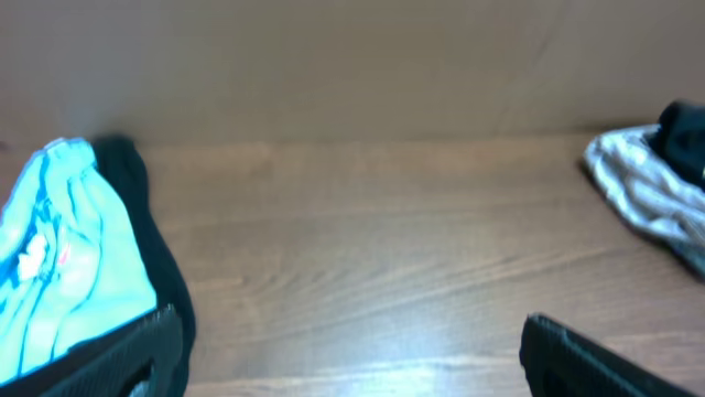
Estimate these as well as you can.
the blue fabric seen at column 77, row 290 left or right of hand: Left.
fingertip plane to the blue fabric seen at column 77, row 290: 0.232 m.
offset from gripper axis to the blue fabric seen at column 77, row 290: Left 0.302 m, then down 0.187 m.
